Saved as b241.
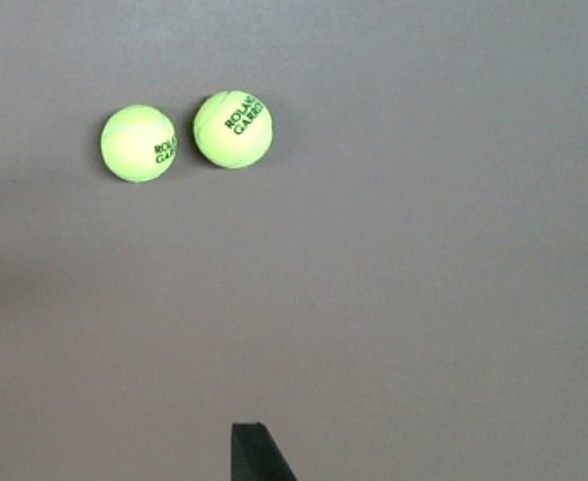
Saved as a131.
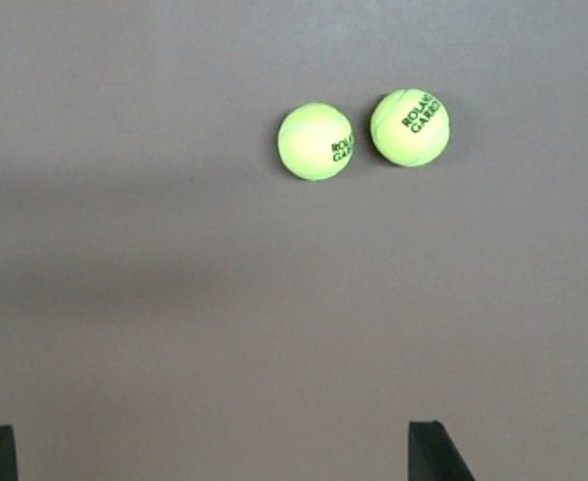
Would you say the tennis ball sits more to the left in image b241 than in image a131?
Yes.
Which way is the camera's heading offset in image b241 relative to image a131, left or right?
Right.
